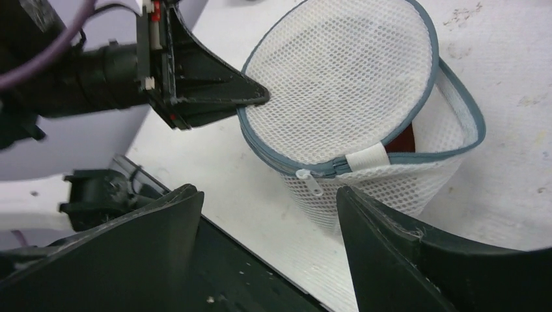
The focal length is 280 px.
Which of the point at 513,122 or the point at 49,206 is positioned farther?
the point at 49,206

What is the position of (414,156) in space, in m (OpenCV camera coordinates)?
(0.086, 0.001, 0.173)

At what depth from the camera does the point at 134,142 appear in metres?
0.668

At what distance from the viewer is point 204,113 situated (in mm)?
256

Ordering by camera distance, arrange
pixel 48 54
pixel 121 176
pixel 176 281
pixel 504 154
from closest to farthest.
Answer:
pixel 176 281, pixel 48 54, pixel 504 154, pixel 121 176

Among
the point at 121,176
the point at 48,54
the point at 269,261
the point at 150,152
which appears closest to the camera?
the point at 48,54

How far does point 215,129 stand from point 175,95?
27.0 cm

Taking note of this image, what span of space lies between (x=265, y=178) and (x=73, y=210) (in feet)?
0.828

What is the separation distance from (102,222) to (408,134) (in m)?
0.395

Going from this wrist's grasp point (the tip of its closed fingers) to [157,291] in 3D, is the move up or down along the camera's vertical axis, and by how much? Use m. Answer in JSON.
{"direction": "down", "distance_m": 0.029}

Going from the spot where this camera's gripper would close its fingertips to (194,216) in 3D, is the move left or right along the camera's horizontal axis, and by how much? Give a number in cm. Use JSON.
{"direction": "left", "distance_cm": 3.7}

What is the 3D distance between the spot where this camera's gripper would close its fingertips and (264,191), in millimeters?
240

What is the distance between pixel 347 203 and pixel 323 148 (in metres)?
0.065

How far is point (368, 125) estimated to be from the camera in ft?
0.604

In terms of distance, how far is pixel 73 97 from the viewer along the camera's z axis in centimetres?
24.6

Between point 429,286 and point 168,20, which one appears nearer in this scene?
point 429,286

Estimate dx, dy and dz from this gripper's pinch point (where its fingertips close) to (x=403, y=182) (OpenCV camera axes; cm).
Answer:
(9.0, 0.0, 3.9)

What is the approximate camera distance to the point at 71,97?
0.246 meters

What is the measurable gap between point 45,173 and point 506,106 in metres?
0.803

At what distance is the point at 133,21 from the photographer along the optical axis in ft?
2.109

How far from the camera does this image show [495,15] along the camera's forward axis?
0.959 feet

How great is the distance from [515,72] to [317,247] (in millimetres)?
260

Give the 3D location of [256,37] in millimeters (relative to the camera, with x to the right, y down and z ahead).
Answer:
(-33, -223, 530)

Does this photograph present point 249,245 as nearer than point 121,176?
Yes

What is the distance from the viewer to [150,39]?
23.7 centimetres

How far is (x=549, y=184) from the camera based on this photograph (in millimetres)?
222

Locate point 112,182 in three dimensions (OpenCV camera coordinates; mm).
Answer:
(-232, 39, 404)
